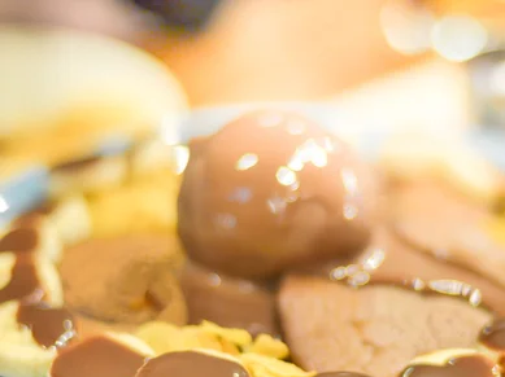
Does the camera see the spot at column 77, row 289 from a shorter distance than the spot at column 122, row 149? yes
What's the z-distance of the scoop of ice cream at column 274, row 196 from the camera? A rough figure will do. about 16in
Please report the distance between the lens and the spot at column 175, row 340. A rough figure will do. about 16in
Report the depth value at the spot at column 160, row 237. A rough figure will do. about 18in
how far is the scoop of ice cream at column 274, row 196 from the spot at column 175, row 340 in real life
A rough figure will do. about 2in
